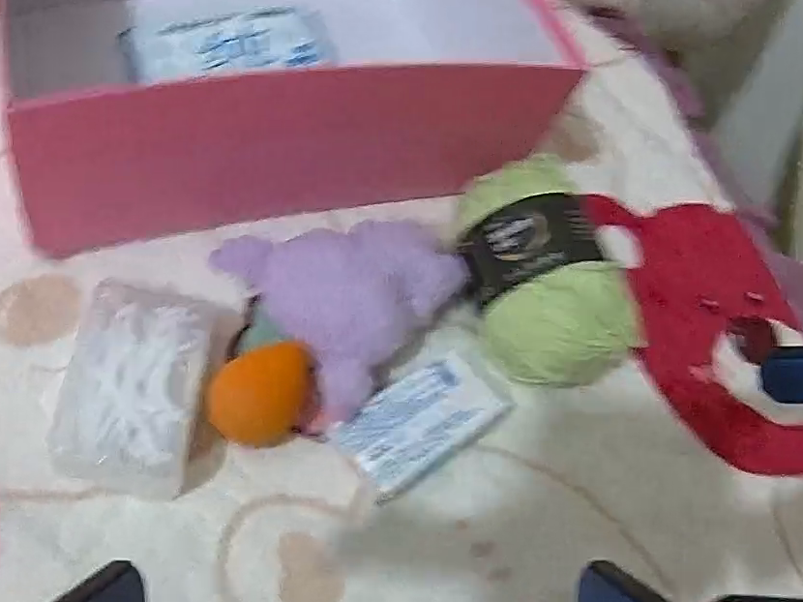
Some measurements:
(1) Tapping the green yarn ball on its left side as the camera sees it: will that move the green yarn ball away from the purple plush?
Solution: yes
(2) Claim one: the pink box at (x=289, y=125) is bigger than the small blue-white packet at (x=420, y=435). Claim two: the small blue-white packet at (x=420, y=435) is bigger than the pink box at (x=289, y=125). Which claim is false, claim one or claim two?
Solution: claim two
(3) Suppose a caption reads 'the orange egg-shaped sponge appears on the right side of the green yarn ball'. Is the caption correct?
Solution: no
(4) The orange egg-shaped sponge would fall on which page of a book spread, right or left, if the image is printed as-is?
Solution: left
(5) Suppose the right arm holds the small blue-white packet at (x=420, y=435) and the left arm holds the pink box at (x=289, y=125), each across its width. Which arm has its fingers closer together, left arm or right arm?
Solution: right arm
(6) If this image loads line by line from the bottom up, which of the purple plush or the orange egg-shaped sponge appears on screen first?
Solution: the orange egg-shaped sponge
